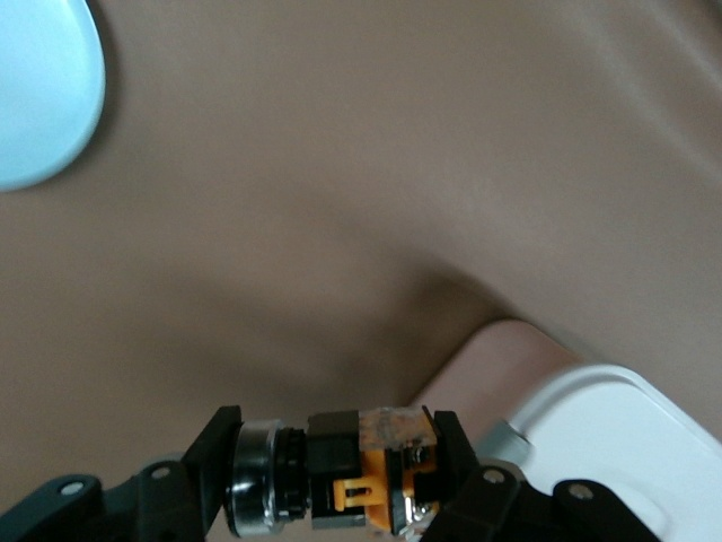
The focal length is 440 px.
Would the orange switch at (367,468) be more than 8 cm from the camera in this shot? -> Yes.
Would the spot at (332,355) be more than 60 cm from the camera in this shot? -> No.
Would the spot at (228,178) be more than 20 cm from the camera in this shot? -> Yes.
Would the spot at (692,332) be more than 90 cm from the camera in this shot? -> No.
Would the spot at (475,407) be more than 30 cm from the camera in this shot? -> Yes.
